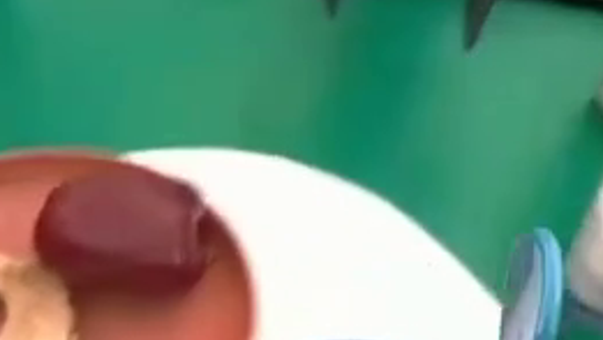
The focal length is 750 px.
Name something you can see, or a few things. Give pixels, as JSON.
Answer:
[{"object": "blue-handled spoon", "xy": [532, 308]}]

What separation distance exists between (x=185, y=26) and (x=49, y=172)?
185 mm

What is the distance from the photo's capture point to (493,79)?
1.974 ft

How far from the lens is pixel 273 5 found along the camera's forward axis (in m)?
0.625

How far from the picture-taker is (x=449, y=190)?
1.705ft

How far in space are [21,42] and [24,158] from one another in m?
0.141

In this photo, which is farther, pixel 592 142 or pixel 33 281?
pixel 592 142

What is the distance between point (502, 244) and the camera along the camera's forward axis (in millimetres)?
494

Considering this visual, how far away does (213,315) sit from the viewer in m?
0.422

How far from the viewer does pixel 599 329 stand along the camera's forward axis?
0.449 meters

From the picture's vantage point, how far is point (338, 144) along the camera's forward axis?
0.536 meters

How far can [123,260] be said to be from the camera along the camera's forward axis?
38.5 centimetres

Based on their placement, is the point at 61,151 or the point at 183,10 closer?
the point at 61,151

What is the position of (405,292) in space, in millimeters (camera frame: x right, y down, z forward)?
(66, 76, 460)

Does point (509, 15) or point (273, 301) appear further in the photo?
point (509, 15)

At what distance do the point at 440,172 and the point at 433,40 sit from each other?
14.3 centimetres

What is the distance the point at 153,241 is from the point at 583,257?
245 mm

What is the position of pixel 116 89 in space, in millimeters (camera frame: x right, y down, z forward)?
(-121, -52, 543)
